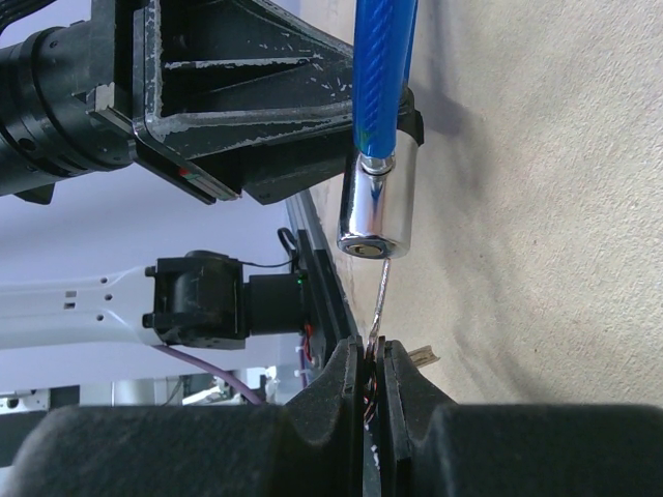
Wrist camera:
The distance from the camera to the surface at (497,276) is 14 cm.
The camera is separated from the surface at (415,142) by 15 cm.
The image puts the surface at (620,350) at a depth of 9 cm.
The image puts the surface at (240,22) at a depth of 17 cm.
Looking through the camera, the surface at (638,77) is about 9 cm away.
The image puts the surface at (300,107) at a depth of 15 cm.
